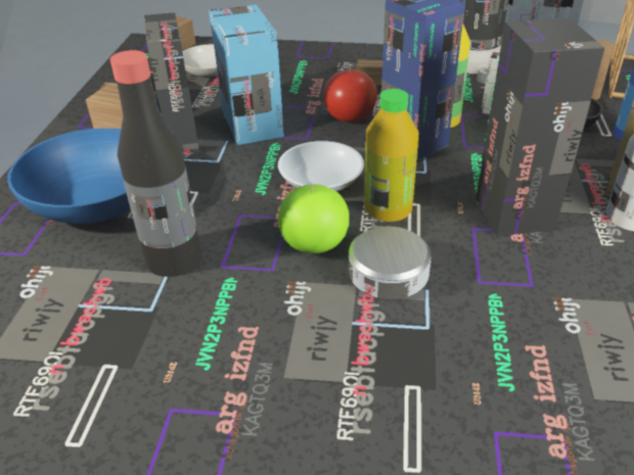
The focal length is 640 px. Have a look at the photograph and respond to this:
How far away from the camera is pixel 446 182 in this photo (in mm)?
809

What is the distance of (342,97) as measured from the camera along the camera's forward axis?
0.887 m

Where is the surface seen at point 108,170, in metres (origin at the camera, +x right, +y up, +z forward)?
(-0.264, 0.086, 0.829)

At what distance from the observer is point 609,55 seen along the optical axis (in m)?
0.932

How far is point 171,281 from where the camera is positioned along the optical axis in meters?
0.679

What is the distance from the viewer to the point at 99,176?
826 mm

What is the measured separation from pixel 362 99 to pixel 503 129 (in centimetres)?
26.9

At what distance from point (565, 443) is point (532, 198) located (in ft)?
0.922

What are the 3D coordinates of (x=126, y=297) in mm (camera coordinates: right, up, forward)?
(-194, -62, 662)

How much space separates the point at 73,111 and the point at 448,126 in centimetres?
55.5

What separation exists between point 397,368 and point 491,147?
0.286 meters

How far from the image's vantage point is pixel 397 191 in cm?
72.2

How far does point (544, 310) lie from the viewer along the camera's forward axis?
0.630m

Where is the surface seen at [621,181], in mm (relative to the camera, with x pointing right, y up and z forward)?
(348, 64, 708)

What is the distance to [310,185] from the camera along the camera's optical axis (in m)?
0.689

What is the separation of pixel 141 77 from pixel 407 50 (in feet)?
1.130

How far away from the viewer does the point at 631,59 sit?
1090 millimetres
